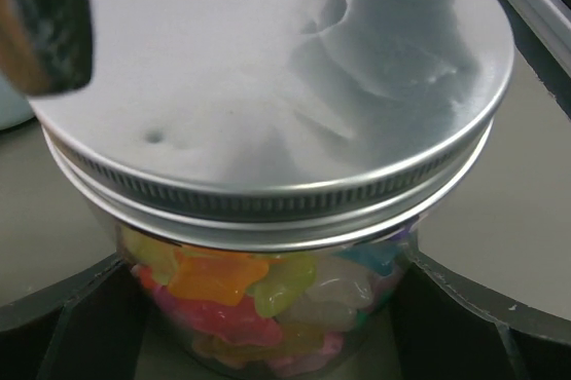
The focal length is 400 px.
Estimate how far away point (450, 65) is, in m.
0.062
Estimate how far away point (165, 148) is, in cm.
5.3
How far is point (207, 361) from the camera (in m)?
0.119
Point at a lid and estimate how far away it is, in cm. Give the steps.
Position in the image: (274, 90)
Edge pixels: (36, 100), (500, 100)
Size in the image = 500 - 36 = 464 px
Physical size ≈ 6.7 cm
Distance from the camera = focal length · physical size / size in the image = 400 · 6.7 / 464 = 5.8 cm
